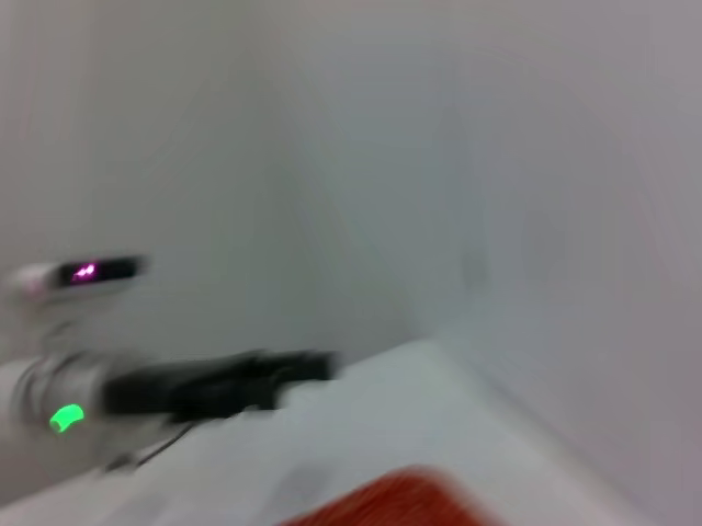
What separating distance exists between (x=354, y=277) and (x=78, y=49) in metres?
0.38

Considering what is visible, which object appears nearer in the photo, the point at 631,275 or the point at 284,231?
the point at 631,275

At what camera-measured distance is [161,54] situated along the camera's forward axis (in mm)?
697

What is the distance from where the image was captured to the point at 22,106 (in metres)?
0.64

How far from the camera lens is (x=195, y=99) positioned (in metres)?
0.72

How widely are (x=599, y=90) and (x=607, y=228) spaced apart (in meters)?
0.10

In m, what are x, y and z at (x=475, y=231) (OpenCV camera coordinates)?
(0.110, -0.031, 0.624)

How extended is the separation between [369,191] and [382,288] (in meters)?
0.12

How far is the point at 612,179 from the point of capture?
0.45 m

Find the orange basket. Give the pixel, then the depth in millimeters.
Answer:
[400,499], 495 millimeters

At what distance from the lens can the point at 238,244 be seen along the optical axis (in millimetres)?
777

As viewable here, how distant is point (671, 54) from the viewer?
0.39m

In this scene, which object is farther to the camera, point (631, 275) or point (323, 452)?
point (323, 452)

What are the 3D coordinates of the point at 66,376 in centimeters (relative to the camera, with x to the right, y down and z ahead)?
(-19.9, 7.6, 45.6)

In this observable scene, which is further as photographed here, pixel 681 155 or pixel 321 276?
pixel 321 276

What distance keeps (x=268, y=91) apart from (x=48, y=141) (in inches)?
9.20

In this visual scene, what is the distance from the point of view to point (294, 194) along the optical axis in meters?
0.79

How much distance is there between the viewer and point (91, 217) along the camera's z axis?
0.70m
